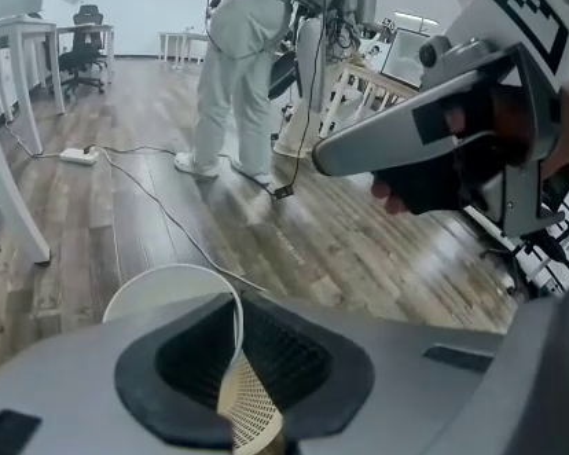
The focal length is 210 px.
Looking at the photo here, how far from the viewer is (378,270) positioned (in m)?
0.987

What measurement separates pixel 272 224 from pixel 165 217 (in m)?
0.469

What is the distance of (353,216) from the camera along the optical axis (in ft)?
4.023

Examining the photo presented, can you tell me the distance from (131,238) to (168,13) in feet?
18.810

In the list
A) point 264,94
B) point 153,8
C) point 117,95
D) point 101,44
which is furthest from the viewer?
point 153,8

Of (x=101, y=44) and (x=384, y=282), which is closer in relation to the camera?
(x=384, y=282)

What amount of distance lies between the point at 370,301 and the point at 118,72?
4265 millimetres

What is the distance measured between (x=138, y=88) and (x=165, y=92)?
37.8cm

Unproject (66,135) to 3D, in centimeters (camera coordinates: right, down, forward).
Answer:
(-139.6, -56.0, 78.9)

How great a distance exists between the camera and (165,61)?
3405 mm

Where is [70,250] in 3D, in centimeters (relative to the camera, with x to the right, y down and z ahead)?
(-70.5, 11.6, 47.9)

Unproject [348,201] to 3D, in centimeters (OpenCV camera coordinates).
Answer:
(40.6, -15.7, 132.4)

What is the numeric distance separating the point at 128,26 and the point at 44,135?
187.50 inches

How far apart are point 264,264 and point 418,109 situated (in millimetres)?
739

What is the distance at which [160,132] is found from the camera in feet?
3.821

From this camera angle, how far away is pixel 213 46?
60.0 cm

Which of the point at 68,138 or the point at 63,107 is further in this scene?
the point at 63,107

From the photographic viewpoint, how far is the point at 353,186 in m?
1.496

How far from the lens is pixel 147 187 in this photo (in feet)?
2.650

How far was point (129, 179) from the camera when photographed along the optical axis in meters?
0.794

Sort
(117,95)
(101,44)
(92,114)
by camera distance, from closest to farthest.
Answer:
(92,114) → (117,95) → (101,44)

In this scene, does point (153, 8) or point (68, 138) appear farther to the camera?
point (153, 8)

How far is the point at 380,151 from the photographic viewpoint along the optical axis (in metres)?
0.110
